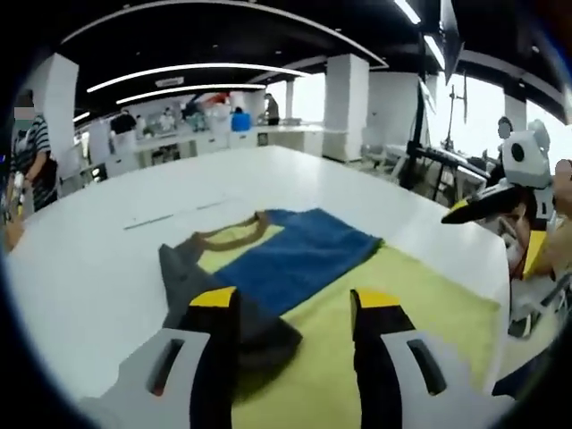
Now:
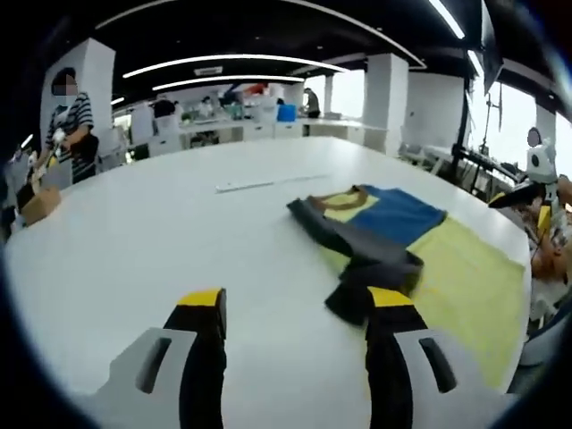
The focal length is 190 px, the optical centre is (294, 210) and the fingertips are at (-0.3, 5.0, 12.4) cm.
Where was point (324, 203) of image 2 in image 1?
[207, 241]
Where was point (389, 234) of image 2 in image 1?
[265, 292]
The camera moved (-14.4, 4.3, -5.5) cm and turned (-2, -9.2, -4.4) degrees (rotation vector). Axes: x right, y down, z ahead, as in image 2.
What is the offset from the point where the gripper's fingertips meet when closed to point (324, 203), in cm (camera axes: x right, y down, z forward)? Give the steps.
In image 1: (207, 241)
Lens distortion: too large to triangulate
Depth ≈ 33.8 cm
Right of the camera ≈ 5.5 cm
Down from the camera ≈ -1.4 cm
From the fingertips = (right, down, depth) - fingertips = (5.5, -1.4, 33.8) - (-0.3, 5.0, 12.4) = (5.8, -6.4, 21.4) cm
Between the fingers? no
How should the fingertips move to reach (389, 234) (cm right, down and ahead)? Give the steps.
In image 1: (265, 292)
Lens distortion: too large to triangulate
Depth ≈ 26.4 cm
Right of the camera ≈ 14.6 cm
Down from the camera ≈ 3.6 cm
From the fingertips = (right, down, depth) - fingertips = (14.6, 3.6, 26.4) - (-0.3, 5.0, 12.4) = (14.9, -1.4, 14.0) cm
Between the fingers? no
